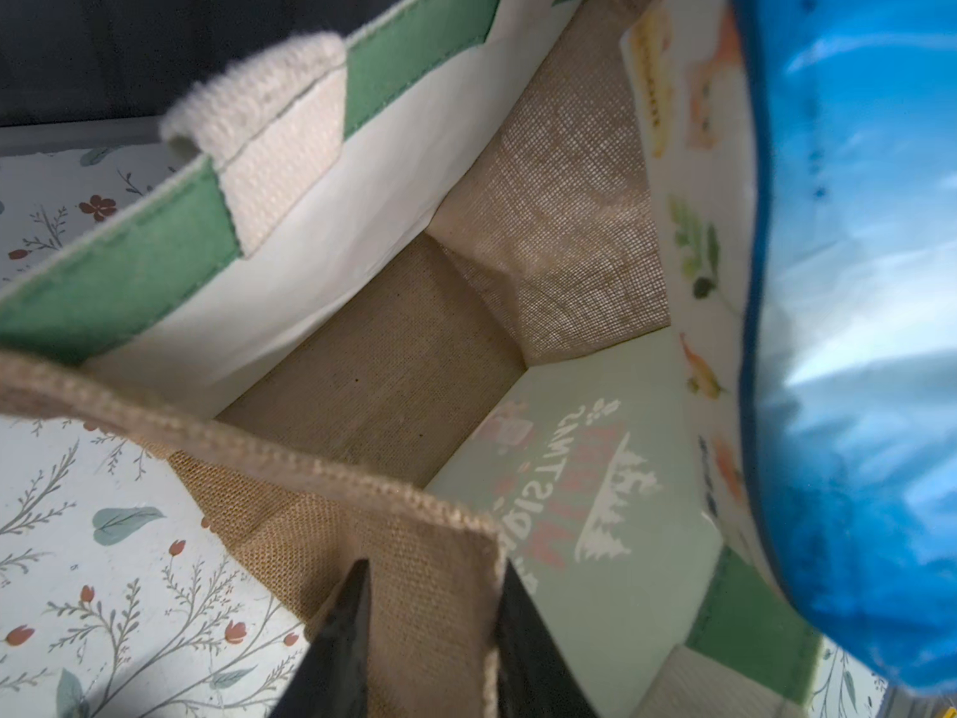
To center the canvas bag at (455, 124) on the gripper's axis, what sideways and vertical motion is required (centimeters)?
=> right 1.0, up 8.2
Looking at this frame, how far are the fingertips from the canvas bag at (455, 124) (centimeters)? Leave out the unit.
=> 13.7
